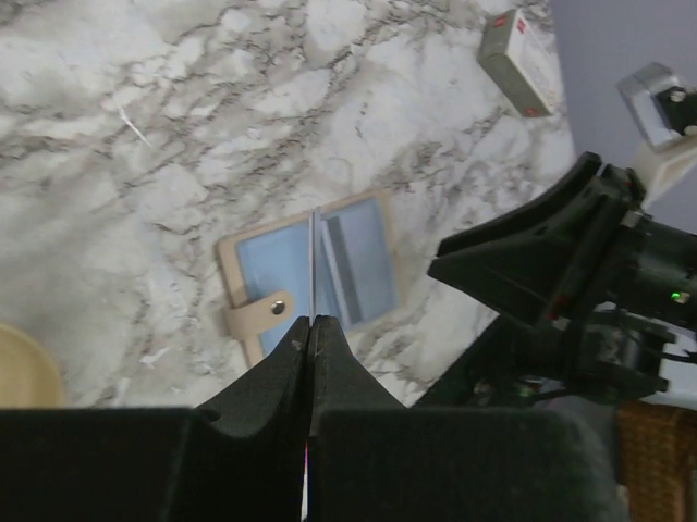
Question: What distance is the surface at (151, 162) from the camera at? Tell me briefly.
Answer: 27.0 centimetres.

Question: What's the camera depth reading for the surface at (231, 154)? Answer in a sentence.
Answer: It's 30.6 centimetres away.

Question: Work out how far the surface at (223, 52) is from the camera's viewpoint. Answer in a sentence.
Answer: I'd say 30.0 centimetres.

